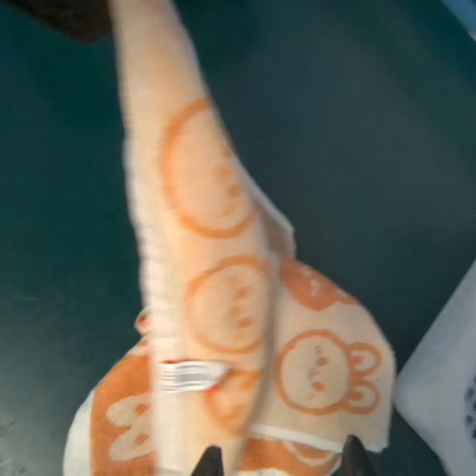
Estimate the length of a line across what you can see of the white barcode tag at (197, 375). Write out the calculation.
Actual span ≈ 3.0 cm
Edges: (159, 377), (225, 374)
Span in the image = √((225 - 159)² + (377 - 374)²) = 66 px
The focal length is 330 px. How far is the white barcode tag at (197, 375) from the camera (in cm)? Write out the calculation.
Distance from the camera = focal length × actual span / span in the image = 330 × 3.0 / 66 = 15.0 cm
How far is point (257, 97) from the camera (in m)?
0.27
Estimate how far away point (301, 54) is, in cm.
29.1
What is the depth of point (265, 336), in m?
0.15
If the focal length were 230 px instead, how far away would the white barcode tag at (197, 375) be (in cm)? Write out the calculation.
Distance from the camera = focal length × actual span / span in the image = 230 × 3.0 / 66 = 10.5 cm
